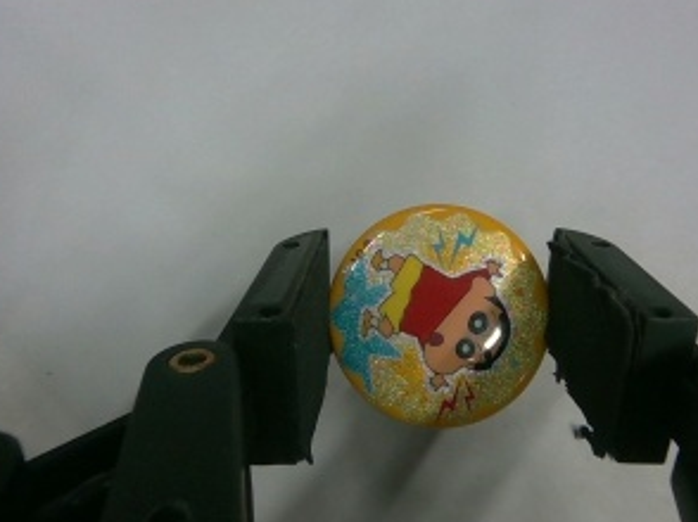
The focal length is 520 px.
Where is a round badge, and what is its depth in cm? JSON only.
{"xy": [438, 283], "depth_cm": 9.0}
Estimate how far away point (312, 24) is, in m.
0.171
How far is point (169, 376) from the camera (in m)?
0.063
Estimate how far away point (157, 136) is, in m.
0.152
